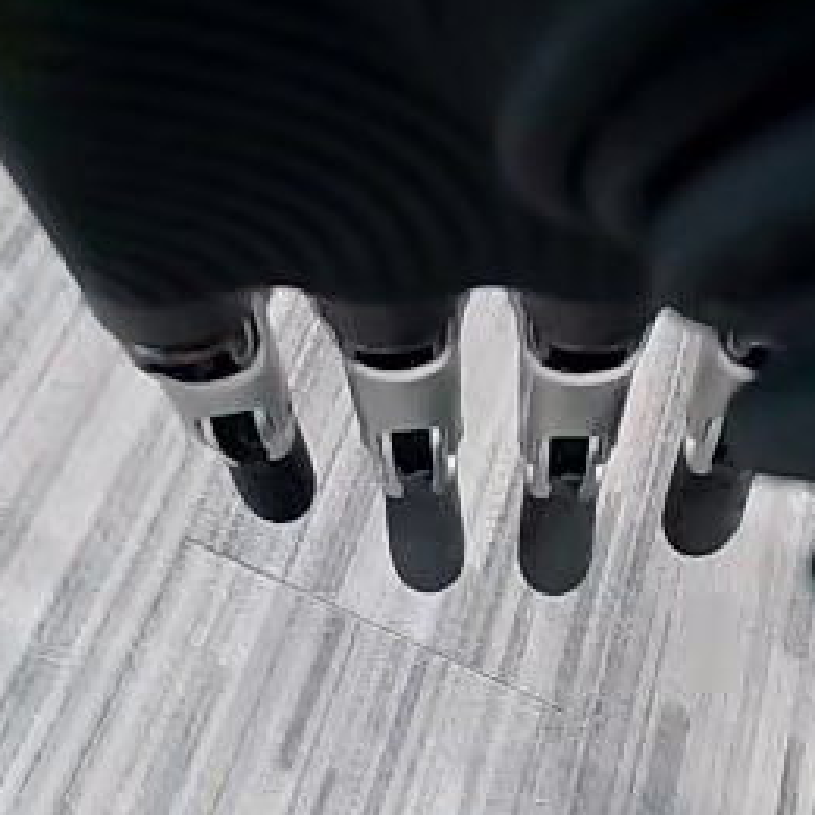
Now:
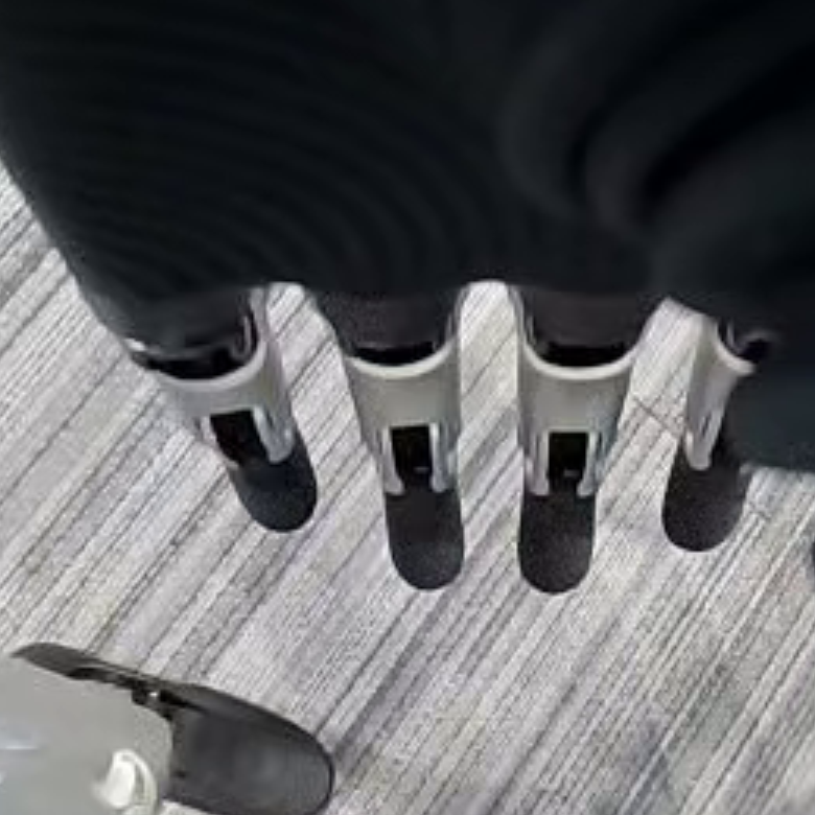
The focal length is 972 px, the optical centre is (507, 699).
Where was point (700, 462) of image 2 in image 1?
on the gripper
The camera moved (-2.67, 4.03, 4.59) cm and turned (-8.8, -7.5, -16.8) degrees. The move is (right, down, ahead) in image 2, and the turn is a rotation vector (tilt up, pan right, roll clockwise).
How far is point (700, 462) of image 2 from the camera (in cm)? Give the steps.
Match in image 1: it moves with the camera, so can't triangulate
Estimated depth: about 16.9 cm
